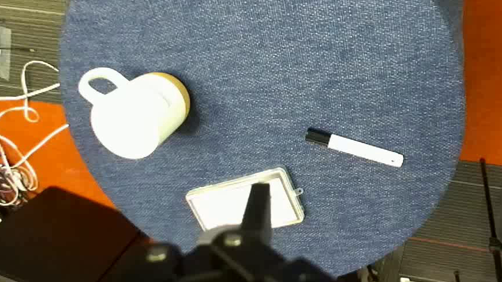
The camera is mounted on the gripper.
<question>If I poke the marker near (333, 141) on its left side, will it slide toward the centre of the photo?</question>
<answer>no</answer>
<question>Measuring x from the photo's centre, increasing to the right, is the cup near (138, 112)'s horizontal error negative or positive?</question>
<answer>negative</answer>
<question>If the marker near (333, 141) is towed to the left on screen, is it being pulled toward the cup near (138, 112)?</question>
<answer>yes</answer>
